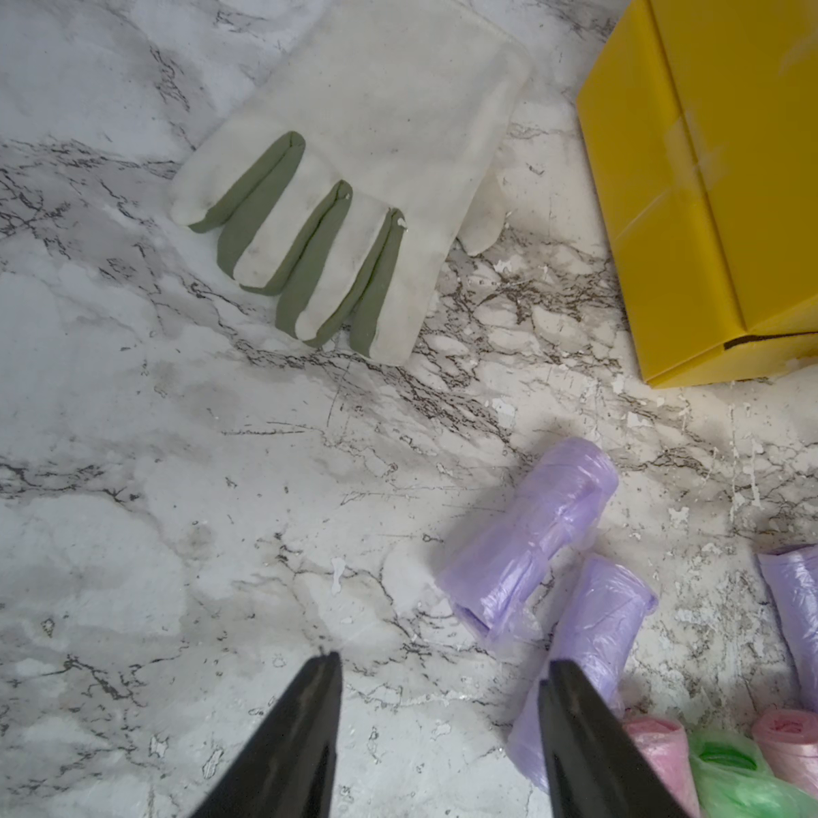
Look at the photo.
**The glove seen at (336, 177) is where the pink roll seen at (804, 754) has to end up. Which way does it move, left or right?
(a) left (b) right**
a

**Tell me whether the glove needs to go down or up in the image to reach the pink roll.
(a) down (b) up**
a

